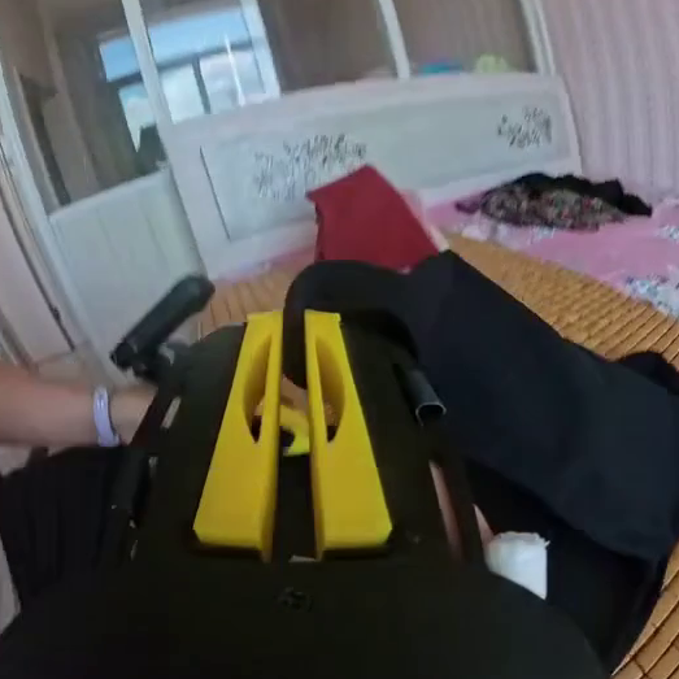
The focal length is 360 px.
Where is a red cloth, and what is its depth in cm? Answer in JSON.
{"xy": [360, 217], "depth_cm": 73.3}
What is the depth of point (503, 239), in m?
0.861
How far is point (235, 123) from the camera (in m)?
0.980
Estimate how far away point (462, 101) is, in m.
1.099
